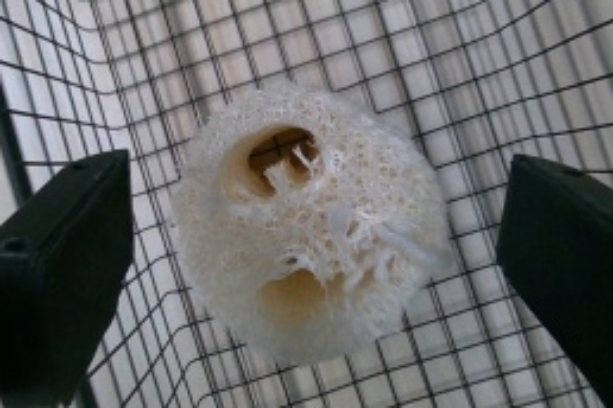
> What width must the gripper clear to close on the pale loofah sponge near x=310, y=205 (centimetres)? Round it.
about 6 centimeters
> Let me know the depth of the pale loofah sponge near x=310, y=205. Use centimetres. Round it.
about 11 centimeters
